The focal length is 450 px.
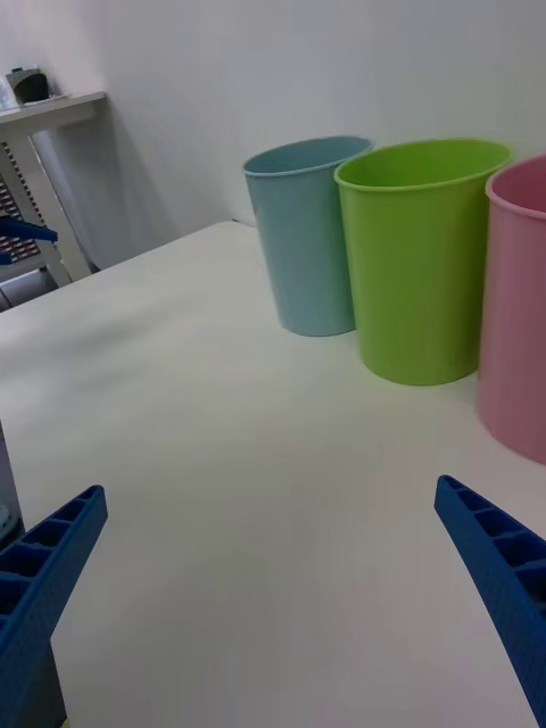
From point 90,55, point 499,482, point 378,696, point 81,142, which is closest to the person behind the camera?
point 378,696

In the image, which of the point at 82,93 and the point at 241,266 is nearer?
the point at 241,266

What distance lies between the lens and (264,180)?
0.50 m

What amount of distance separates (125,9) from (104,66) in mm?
279

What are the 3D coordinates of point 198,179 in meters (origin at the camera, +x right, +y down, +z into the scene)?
(-0.174, -0.471, 1.113)

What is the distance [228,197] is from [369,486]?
0.83m

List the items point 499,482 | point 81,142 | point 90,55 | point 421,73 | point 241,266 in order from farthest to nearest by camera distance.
1. point 81,142
2. point 90,55
3. point 241,266
4. point 421,73
5. point 499,482

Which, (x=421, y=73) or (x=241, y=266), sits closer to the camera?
(x=421, y=73)

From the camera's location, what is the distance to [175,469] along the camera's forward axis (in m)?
0.47

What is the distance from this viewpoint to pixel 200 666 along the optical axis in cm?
31.5

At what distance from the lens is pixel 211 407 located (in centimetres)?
54.4

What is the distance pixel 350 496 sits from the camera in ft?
1.33

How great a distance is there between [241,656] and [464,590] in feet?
0.55

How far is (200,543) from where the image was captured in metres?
0.40

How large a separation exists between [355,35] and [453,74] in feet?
0.51

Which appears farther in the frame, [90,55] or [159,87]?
[90,55]

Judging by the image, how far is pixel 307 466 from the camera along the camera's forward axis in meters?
0.44

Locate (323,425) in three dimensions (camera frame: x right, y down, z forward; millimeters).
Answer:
(60, 63, 484)

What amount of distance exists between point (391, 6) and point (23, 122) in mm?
1377

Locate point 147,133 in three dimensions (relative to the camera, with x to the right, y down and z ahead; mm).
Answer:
(-334, -646, 1224)

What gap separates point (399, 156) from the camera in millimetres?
497

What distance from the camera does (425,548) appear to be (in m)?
0.35

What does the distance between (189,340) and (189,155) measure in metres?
0.63
